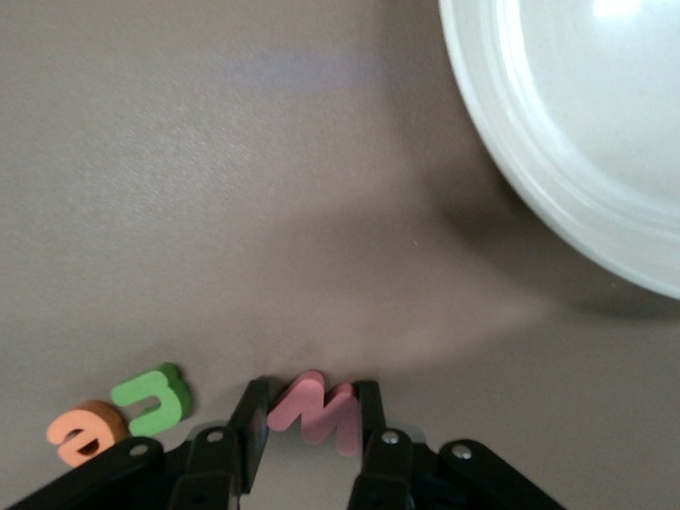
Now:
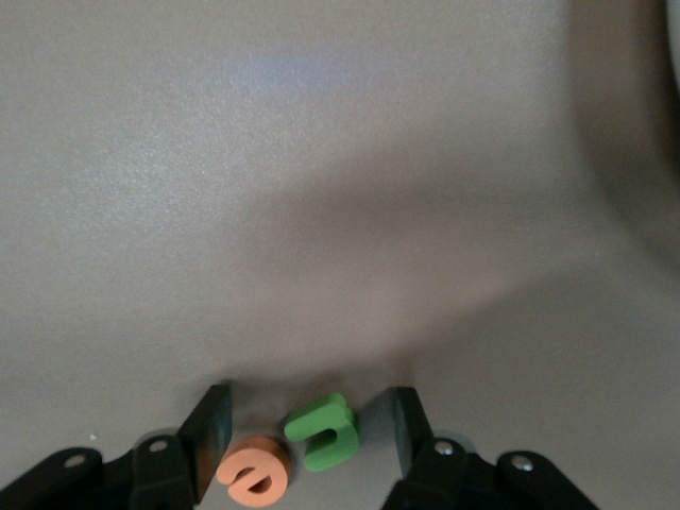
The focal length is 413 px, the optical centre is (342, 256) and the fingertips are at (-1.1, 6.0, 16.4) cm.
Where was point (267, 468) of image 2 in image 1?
[95, 430]
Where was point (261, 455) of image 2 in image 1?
[91, 418]
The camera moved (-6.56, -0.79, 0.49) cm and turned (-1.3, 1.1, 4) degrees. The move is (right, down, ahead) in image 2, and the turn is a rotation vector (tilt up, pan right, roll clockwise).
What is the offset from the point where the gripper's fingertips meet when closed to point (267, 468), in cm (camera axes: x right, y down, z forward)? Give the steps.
In image 1: (95, 430)
Lens distortion: small
With the camera's turn undone = (95, 430) rotated by (1.3, -1.1, -4) degrees = (99, 438)
Parallax in x = 99 - 267 = -168 px
Pixels from centre = 99 - 342 = -243 px
Depth = (focal length × move right - pixels from centre × move ahead) / parallax = (413 × (-6.56) - (-243) × 0.49) / (-168) = (-2709.28 - (-119.07)) / (-168) = -2590.21 / (-168) = 15.4 cm
Right of the camera = (x - centre x) × depth / focal length = (267 - 342) × 15.4 / 413 = -2.8 cm
Down from the camera = (y - centre y) × depth / focal length = (468 - 256) × 15.4 / 413 = 7.9 cm
Offset = (right, down, depth) - fingertips = (-2.8, 7.9, 15.4) - (-1.1, 6.0, 16.4) = (-1.7, 1.9, -1.0) cm
Between the fingers? no
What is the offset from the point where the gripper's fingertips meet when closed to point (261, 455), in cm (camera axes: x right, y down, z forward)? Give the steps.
In image 1: (91, 418)
Lens distortion: small
With the camera's turn undone = (91, 418) rotated by (1.3, -1.1, -4) degrees = (94, 426)
Parallax in x = 94 - 261 = -167 px
Pixels from centre = 94 - 342 = -248 px
Depth = (focal length × move right - pixels from centre × move ahead) / parallax = (413 × (-6.56) - (-248) × 0.49) / (-167) = (-2709.28 - (-121.52)) / (-167) = -2587.76 / (-167) = 15.5 cm
Right of the camera = (x - centre x) × depth / focal length = (261 - 342) × 15.5 / 413 = -3.0 cm
Down from the camera = (y - centre y) × depth / focal length = (455 - 256) × 15.5 / 413 = 7.5 cm
Offset = (right, down, depth) - fingertips = (-3.0, 7.5, 15.5) - (-1.1, 6.0, 16.4) = (-1.9, 1.5, -0.9) cm
Between the fingers? maybe
